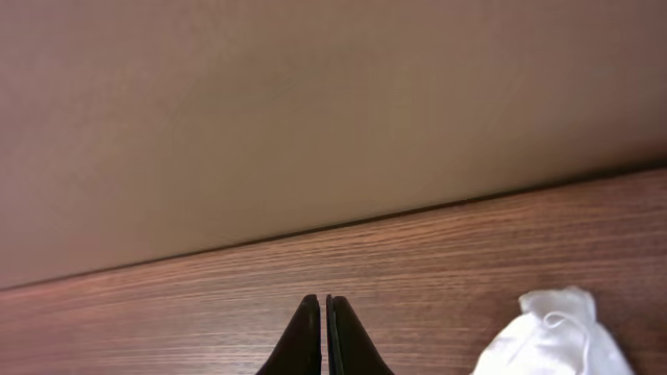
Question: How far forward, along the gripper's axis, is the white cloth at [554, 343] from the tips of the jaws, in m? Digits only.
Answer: 0.035

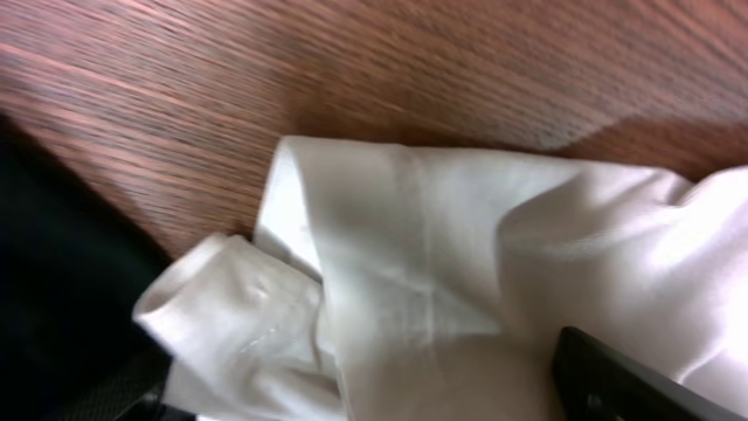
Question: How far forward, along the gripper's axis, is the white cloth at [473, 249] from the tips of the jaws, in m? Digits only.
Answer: 0.007

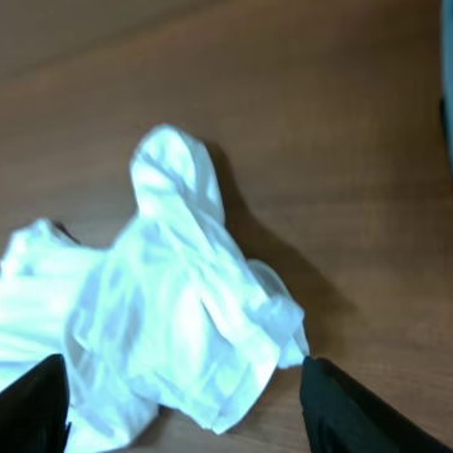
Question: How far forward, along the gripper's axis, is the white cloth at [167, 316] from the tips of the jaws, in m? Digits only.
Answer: 0.153

